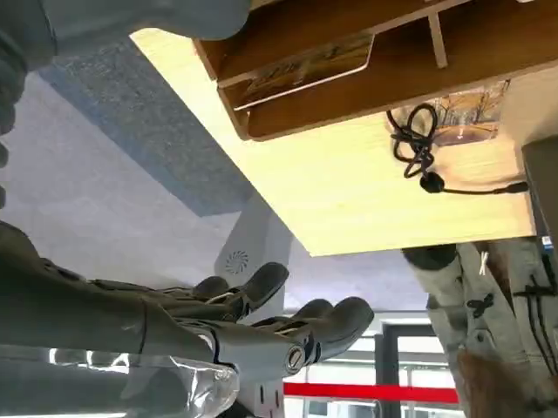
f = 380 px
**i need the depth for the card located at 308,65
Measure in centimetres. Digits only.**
15.4

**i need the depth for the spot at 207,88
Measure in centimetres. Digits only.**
33.3

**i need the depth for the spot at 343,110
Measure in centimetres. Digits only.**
16.8

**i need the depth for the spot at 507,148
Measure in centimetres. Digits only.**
34.7

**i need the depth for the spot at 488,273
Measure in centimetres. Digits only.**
61.3

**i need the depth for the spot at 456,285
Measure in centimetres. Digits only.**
64.9

